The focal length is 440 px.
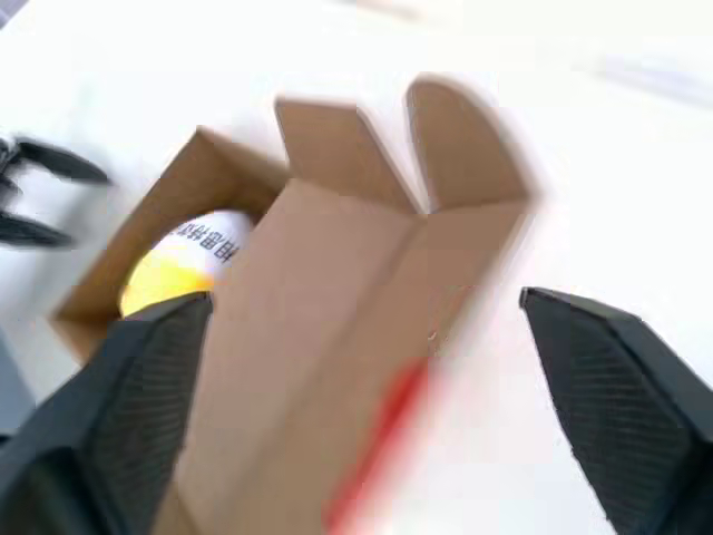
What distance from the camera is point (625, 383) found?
6.6 cm

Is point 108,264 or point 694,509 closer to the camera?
point 694,509

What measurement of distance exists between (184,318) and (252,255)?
14.0 centimetres

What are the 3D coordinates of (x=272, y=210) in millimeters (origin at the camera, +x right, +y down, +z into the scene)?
(-40, -29, 228)

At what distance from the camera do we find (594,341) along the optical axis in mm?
73

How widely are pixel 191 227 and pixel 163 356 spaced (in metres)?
0.191

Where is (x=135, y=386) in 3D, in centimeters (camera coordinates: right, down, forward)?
(-3.1, 1.7, 6.3)

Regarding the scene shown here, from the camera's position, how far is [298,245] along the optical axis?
0.217 metres

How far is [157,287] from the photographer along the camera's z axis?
0.777 feet

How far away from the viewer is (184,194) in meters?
0.263

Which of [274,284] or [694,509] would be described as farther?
[274,284]

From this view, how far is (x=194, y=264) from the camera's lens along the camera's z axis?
237 mm

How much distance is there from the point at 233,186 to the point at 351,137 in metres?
0.124

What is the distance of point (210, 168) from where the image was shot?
0.879 feet

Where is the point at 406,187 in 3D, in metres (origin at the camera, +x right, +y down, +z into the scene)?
(0.024, -0.034, 0.188)

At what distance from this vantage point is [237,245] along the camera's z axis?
244mm

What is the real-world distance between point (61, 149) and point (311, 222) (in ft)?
0.828

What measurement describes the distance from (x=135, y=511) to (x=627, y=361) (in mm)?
76

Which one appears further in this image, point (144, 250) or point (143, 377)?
point (144, 250)

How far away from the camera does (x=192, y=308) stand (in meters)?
0.087

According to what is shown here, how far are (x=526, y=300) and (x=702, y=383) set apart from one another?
0.043 metres
